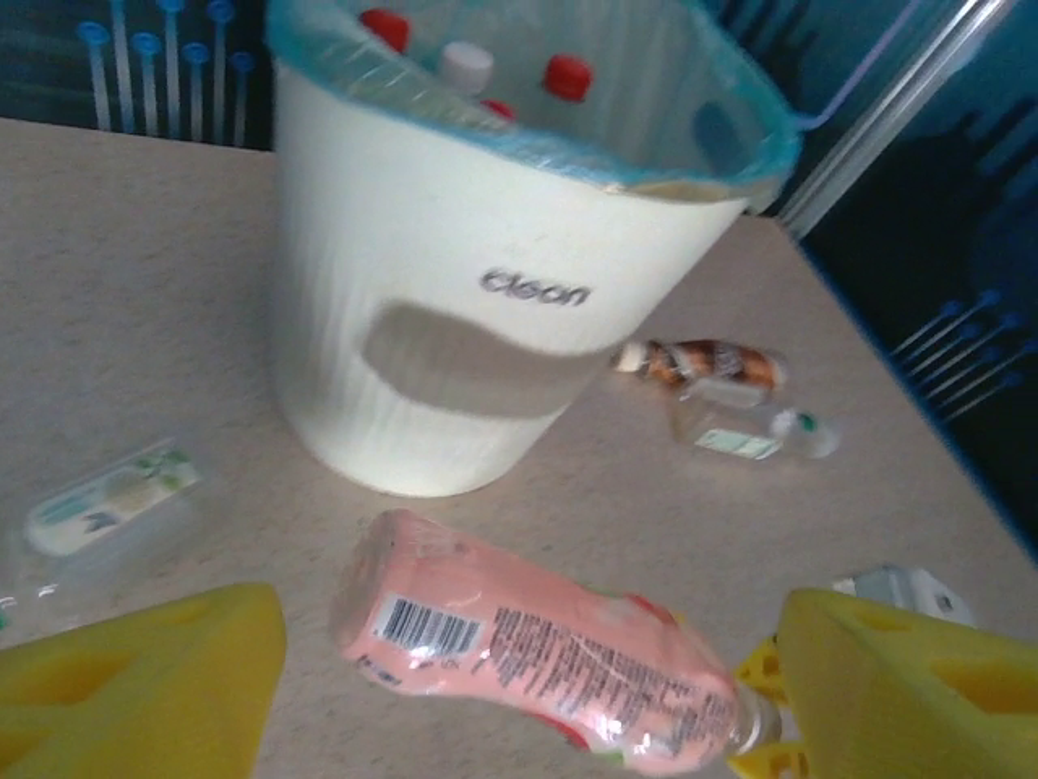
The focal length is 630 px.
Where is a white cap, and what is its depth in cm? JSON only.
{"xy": [466, 65], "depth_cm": 38.9}
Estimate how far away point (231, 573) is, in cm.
37.9
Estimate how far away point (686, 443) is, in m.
0.591
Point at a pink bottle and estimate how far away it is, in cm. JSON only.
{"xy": [441, 612], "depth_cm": 21.9}
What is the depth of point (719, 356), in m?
0.604
